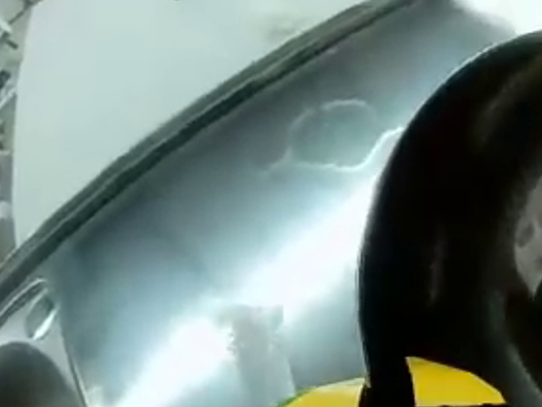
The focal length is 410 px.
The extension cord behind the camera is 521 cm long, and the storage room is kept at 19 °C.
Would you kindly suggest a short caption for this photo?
Close-up of a glossy surface with bright reflections
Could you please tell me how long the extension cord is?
521 cm
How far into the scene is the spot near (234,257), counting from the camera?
24.9 cm
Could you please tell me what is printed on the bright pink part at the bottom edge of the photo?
The bright part there is yellow, not pink.
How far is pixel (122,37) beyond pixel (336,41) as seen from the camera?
26.9 cm
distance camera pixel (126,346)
24.6 cm
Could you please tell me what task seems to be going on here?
The gripper seems to be working close to a shiny surface, but the exact task isn't clear.
